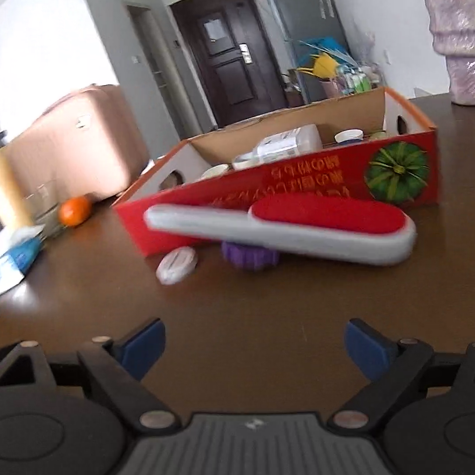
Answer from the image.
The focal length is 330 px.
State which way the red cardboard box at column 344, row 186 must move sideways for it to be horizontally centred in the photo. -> left
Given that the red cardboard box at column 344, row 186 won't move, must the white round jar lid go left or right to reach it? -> right
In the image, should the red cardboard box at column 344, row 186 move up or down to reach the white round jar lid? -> down
